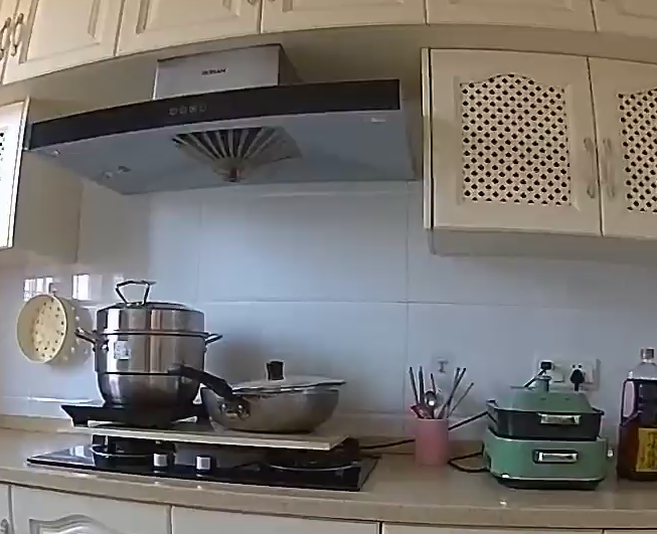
Tell me the distance from the camera to the spot at (568, 276). I need it in feet.
=> 5.1 ft
what is distance of the spot at (630, 253) to the camera
I need it in feet.
=> 4.6 ft
Given the spot at (321, 322) and the spot at (654, 203), return the one closer to the camera.
=> the spot at (654, 203)
What's the depth to the spot at (195, 116) (feet)?
=> 4.3 ft
Distance of the spot at (99, 294) from the lens (feet)?
=> 6.0 ft
distance the spot at (321, 322) and the spot at (195, 116)
I need it in feet.
=> 2.2 ft
Guess how far the spot at (478, 116) is from the lens. I need it in feet.
=> 4.5 ft
